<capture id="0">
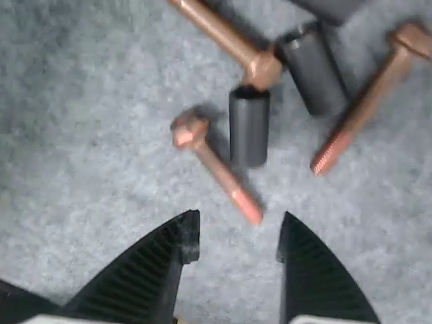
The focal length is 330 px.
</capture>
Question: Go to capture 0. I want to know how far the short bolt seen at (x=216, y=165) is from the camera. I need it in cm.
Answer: 16

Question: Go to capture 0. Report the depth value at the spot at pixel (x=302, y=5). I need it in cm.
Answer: 12

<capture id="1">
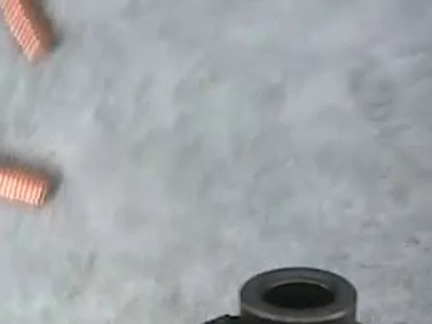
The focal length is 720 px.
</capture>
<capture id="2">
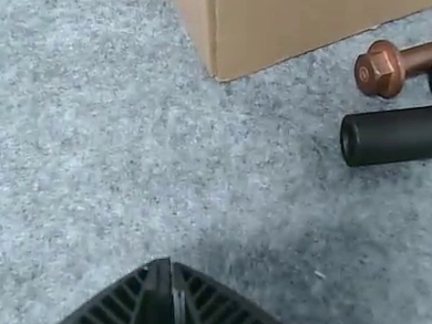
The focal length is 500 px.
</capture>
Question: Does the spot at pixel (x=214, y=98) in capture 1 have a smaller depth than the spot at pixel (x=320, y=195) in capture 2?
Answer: No

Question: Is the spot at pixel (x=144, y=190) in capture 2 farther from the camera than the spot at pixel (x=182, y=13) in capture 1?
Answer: No

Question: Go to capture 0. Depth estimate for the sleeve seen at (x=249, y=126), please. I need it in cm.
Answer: 14

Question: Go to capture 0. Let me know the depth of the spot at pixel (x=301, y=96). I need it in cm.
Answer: 14

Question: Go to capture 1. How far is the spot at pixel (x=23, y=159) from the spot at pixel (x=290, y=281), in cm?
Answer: 14

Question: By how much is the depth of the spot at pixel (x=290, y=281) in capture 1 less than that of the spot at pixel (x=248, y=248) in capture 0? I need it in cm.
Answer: 8

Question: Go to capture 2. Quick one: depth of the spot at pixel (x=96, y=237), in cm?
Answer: 17

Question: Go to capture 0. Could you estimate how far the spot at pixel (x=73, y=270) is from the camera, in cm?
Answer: 23

